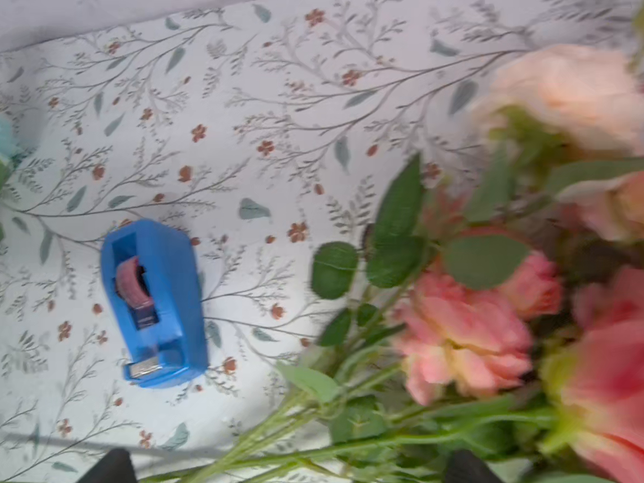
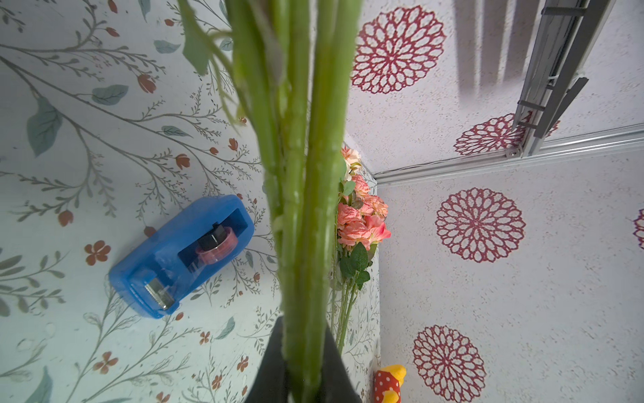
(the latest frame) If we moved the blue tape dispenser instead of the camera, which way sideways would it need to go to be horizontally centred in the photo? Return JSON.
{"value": "right"}
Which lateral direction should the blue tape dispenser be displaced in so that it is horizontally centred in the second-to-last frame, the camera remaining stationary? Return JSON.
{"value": "right"}
